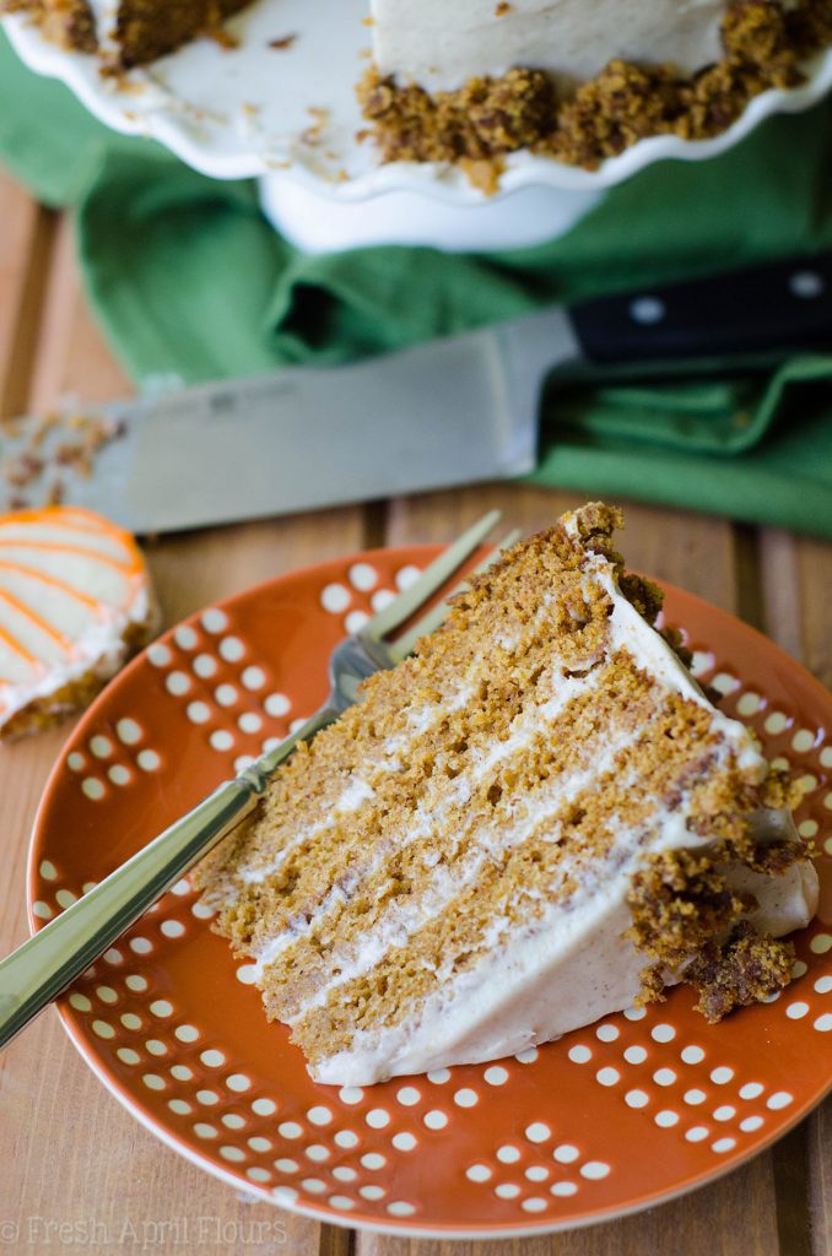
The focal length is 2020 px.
the pumpkin cake slice at (513, 835) aperture needed (inches): 3.3
the pumpkin cake slice at (513, 835) distance from lens (inches): 16.2
